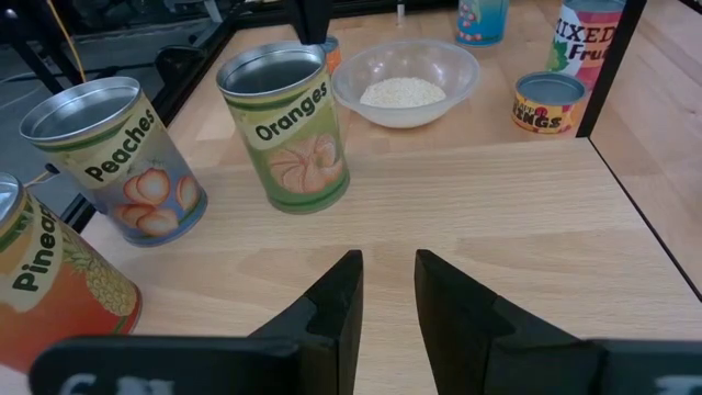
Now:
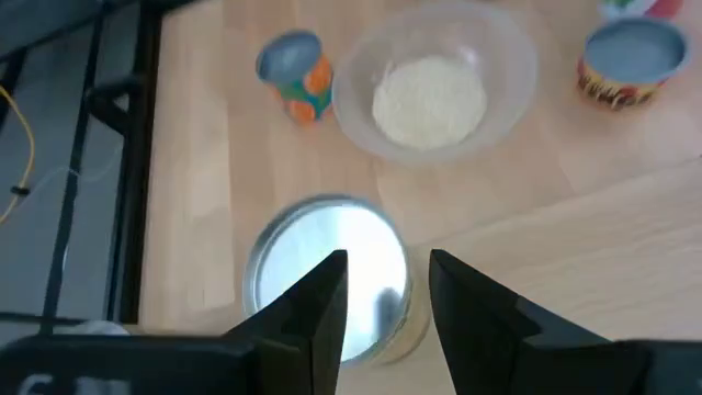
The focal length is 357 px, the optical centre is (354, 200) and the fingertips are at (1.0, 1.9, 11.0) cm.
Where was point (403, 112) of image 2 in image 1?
[381, 101]
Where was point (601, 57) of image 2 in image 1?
[529, 89]
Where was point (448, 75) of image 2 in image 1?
[422, 89]
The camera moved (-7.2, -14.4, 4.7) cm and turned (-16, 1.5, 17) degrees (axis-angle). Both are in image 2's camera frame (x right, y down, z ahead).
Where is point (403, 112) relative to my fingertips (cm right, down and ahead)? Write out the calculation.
In image 1: (381, 101)
Lens distortion: small
With the camera's turn undone = (381, 101) rotated by (16, -1.5, -17) degrees = (325, -20)
Parallax in y = -20 − 112 = -132 px
Pixels from centre = -20 − 200 = -220 px
Depth = (focal length × move down − pixels from centre × move ahead) ÷ parallax = (357 × (-14.4) − (-220) × 4.7) ÷ (-132) = (-5140.8 − (-1034)) ÷ (-132) = -4106.8 ÷ (-132) = 31.1 cm
Right of the camera = (x − centre x) × depth ÷ focal length = (403 − 354) × 31.1 ÷ 357 = 4.3 cm
Down from the camera = (y − centre y) × depth ÷ focal length = (112 − 200) × 31.1 ÷ 357 = -7.7 cm
From the fingertips = (right, down, depth) − fingertips = (4.3, -7.7, 31.1) − (1.0, 1.9, 11.0) = (3.3, -9.6, 20.1) cm
Would the fingertips close on that exact spot? no
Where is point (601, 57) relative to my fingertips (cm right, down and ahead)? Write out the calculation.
In image 1: (529, 89)
Lens distortion: small
With the camera's turn undone = (529, 89) rotated by (16, -1.5, -17) degrees = (483, -86)
Parallax in y = -86 − 57 = -143 px
Pixels from centre = -86 − 200 = -286 px
Depth = (focal length × move down − pixels from centre × move ahead) ÷ parallax = (357 × (-14.4) − (-286) × 4.7) ÷ (-143) = (-5140.8 − (-1344.2)) ÷ (-143) = -3796.6 ÷ (-143) = 26.5 cm
Right of the camera ≈ 18.6 cm
Down from the camera ≈ -10.8 cm
From the fingertips = (right, down, depth) − fingertips = (18.6, -10.8, 26.5) − (1.0, 1.9, 11.0) = (17.6, -12.7, 15.5) cm
Would the fingertips close on that exact spot? no
